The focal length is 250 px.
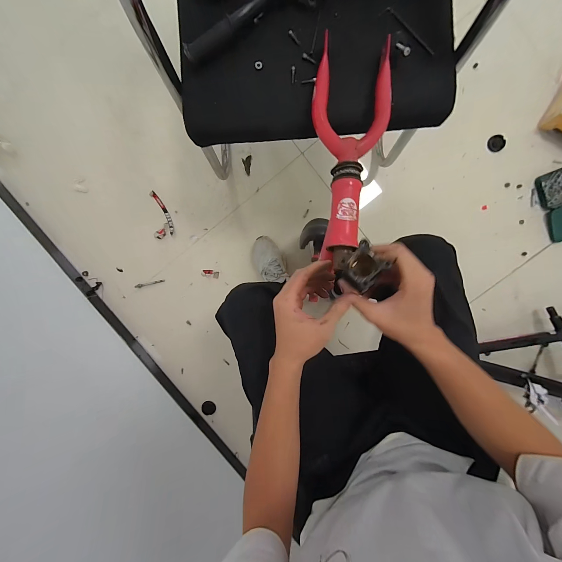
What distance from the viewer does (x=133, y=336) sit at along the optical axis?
95.7 centimetres

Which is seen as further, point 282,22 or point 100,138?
point 100,138

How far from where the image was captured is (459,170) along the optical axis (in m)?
0.879

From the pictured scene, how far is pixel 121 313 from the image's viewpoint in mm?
949

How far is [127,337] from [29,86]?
3.147ft

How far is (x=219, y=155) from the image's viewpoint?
0.857 m

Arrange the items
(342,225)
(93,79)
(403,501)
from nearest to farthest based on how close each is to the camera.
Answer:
(403,501), (342,225), (93,79)

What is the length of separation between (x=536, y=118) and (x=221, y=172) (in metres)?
1.059

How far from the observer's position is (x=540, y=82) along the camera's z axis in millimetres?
817

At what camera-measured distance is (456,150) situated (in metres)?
0.872

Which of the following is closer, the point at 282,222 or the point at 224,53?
the point at 224,53

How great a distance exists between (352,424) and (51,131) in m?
1.279

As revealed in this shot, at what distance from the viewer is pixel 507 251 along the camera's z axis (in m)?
0.898

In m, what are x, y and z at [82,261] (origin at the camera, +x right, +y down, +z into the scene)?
(-0.747, -0.071, 0.938)

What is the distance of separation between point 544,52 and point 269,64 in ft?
3.207

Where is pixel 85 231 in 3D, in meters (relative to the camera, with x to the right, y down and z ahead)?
(-0.726, -0.184, 0.926)

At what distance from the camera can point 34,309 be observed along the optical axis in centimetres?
73.4

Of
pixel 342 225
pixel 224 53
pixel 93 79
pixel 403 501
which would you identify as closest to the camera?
pixel 403 501

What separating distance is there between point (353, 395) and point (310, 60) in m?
0.591

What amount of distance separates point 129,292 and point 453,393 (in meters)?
1.014

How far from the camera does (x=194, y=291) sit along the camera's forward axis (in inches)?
36.39

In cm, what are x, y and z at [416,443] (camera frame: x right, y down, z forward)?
(21.9, 26.2, 40.3)
